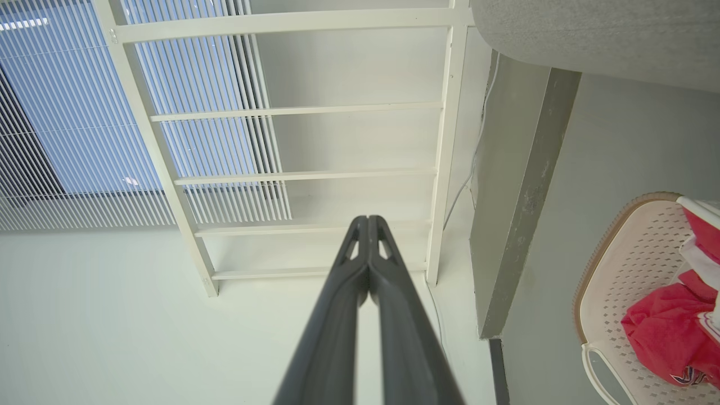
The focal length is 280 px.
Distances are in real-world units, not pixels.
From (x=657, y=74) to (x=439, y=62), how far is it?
84.1 cm

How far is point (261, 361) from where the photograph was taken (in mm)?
1002

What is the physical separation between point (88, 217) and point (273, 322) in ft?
3.22

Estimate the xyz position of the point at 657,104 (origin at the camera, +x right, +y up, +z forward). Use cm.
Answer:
(48.2, 15.9, 42.3)

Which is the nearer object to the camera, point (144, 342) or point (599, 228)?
point (599, 228)

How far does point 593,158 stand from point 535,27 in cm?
45.0

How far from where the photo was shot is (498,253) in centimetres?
85.2

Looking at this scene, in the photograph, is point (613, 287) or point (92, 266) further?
point (92, 266)

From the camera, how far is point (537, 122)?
63.3cm

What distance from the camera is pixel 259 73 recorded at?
0.76 m

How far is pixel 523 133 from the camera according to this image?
27.25 inches

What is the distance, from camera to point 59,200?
3.733 ft

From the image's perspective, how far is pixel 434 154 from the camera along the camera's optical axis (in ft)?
3.52

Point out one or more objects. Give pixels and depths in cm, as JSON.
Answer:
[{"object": "basket", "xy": [629, 265], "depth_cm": 39.3}]

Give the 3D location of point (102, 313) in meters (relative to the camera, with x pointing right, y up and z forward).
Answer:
(-1.048, -0.453, 1.068)

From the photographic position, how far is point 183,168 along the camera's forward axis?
91.1 centimetres

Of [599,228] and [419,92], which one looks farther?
[419,92]

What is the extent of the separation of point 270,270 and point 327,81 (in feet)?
2.40
